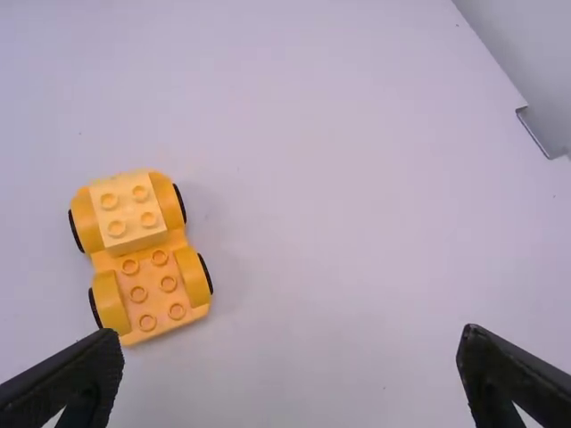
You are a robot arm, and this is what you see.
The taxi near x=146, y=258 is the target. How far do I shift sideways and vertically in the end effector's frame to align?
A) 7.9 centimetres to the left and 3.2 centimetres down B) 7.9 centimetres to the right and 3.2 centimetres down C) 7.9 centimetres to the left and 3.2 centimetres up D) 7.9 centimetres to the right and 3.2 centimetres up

A)

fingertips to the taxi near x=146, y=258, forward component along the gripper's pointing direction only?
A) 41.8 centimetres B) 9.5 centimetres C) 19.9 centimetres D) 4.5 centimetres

B)

